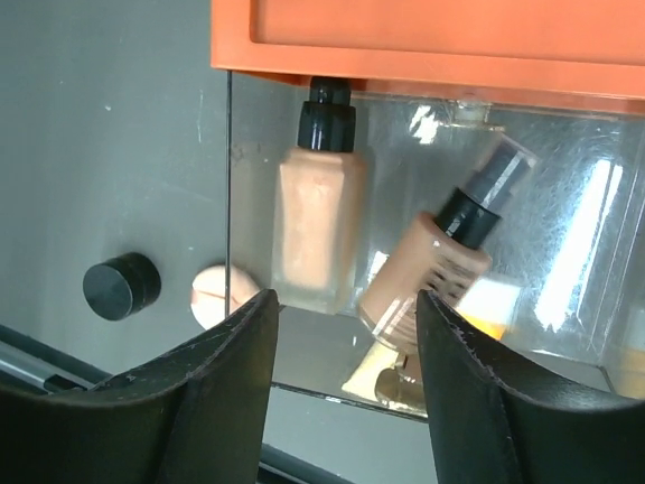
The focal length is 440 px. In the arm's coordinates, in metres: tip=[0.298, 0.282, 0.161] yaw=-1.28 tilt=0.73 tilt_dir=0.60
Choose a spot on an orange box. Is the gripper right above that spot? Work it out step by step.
Orange box: at (482, 11)
Going straight down, the gripper lands at: (375, 266)
Offset right in the picture ~ 0.038 m
Offset up in the picture ~ 0.087 m
Picture right, in the arm's axes = (cos(yaw), sin(yaw)) = (cos(-1.28), sin(-1.28)) = (0.287, -0.958)
Picture up, in the arm's axes = (-sin(yaw), cos(yaw)) = (0.958, 0.287)
Move = offset right * picture right + offset up * picture up = 0.038 * (0.287, -0.958) + 0.087 * (0.958, 0.287) = (0.094, -0.011) m
Goal = tip + move = (0.298, 0.282) + (0.094, -0.011) = (0.392, 0.271) m
Distance to move = sqrt(0.094**2 + (-0.011)**2) = 0.095 m
Lined up (within 0.02 m)? 0.095 >= 0.02, so no
